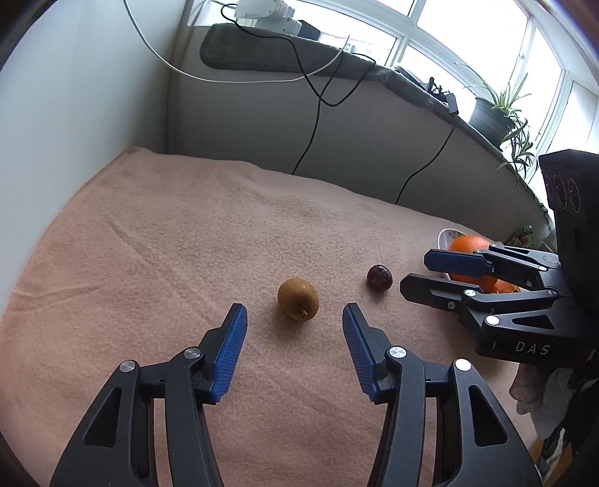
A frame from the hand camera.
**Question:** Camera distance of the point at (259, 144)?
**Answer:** 383 millimetres

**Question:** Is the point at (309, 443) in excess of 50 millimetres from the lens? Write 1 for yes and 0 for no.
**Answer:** 1

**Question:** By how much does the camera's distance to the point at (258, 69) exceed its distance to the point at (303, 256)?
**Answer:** 89 millimetres

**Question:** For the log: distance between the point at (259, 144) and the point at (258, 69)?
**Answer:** 140 millimetres

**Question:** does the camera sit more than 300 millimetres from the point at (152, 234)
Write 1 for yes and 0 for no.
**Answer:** 0

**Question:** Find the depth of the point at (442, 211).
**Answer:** 519 millimetres

